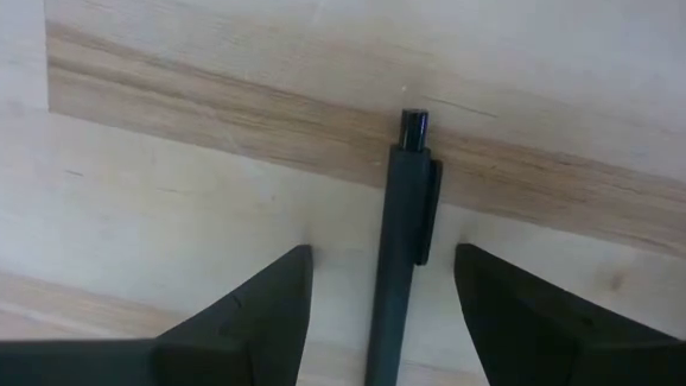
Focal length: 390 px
depth of the spot at (81, 162)
A. 0.051 meters
B. 0.204 meters
C. 0.026 meters
D. 0.102 meters
Answer: D
depth of the spot at (558, 233)
A. 0.058 meters
B. 0.177 meters
C. 0.101 meters
Answer: C
depth of the spot at (618, 202)
A. 0.069 meters
B. 0.136 meters
C. 0.097 meters
Answer: C
depth of the spot at (30, 326)
A. 0.083 meters
B. 0.122 meters
Answer: B
depth of the spot at (82, 217)
A. 0.038 meters
B. 0.108 meters
C. 0.076 meters
D. 0.053 meters
Answer: B
depth of the spot at (647, 176)
A. 0.025 meters
B. 0.049 meters
C. 0.094 meters
Answer: C
